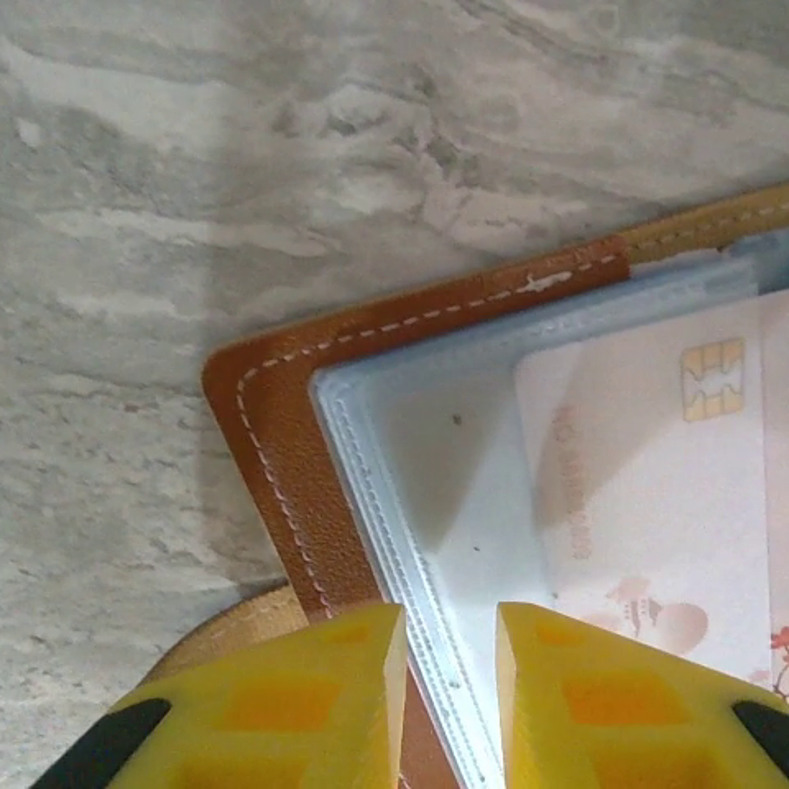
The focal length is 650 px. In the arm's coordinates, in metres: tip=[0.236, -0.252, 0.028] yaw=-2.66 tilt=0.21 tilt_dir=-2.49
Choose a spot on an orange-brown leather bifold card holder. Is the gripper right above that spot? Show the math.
Orange-brown leather bifold card holder: pixel (257, 378)
Where the gripper would land: (440, 598)
Error right in the image: about -0.023 m
Error up in the image: about 0.037 m
Image right, in the arm's axes = (cos(yaw), sin(yaw)) = (cos(-2.66), sin(-2.66)) = (-0.886, -0.463)
Image up, in the arm's axes = (-sin(yaw), cos(yaw)) = (0.463, -0.886)
Move = error right * image right + error up * image up = -0.023 * (-0.886, -0.463) + 0.037 * (0.463, -0.886) = (0.038, -0.022) m
Goal = tip + move = (0.236, -0.252) + (0.038, -0.022) = (0.274, -0.274) m
Distance to move = sqrt(0.038^2 + (-0.022)^2) = 0.044 m
Lined up (within 0.02 m)? 0.044 >= 0.02, so no
